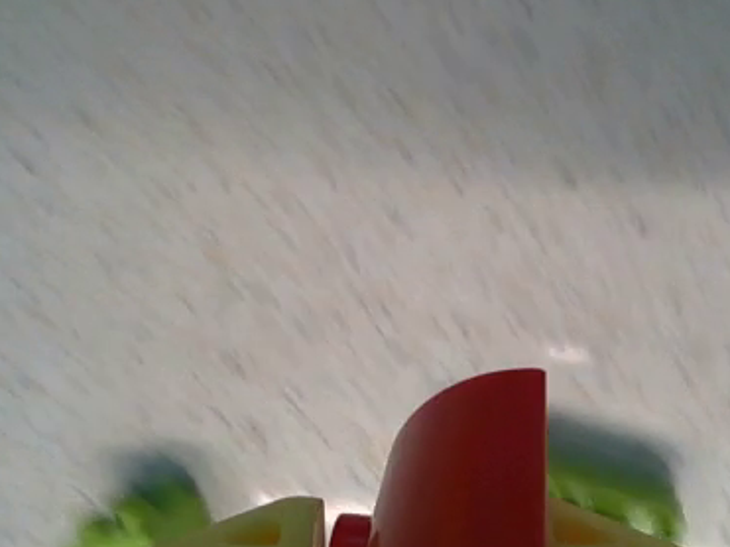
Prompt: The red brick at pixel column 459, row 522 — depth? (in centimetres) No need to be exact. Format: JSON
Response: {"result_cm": 7}

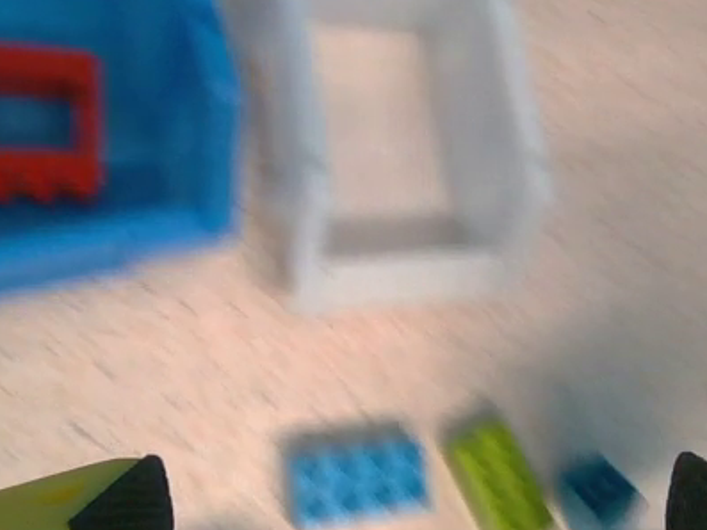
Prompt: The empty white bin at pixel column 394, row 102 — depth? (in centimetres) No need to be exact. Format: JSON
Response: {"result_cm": 39}

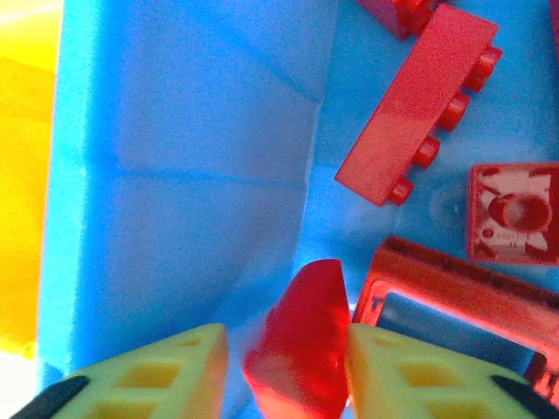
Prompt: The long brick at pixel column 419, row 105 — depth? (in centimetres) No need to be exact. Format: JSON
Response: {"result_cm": 11}

